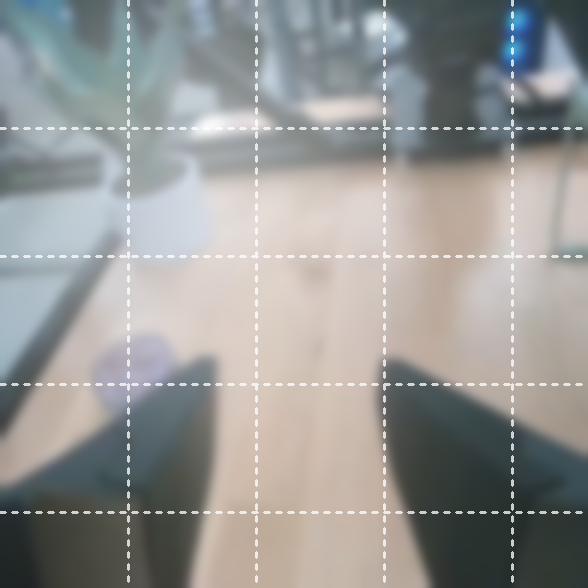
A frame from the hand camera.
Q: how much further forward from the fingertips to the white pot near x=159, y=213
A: ~38.8 centimeters
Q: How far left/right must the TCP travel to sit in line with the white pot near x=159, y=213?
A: left by 9.8 centimeters
